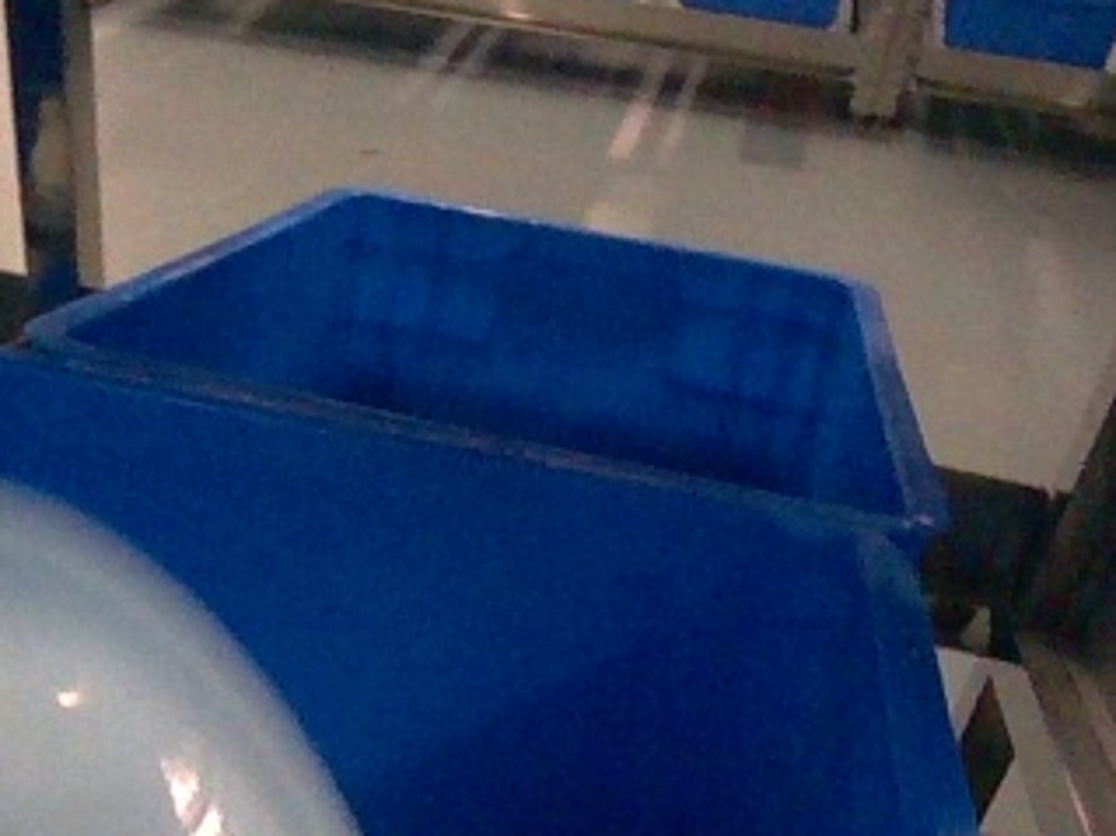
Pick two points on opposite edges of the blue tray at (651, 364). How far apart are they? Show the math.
Actual size ≈ 33.7 cm
Endpoints: (189, 257), (915, 425)
Size in the image = sqrt((915 - 189)^2 + (425 - 257)^2) = 745 px
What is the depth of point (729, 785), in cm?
45.4
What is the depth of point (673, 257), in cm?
84.3
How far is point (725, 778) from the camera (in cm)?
45.5
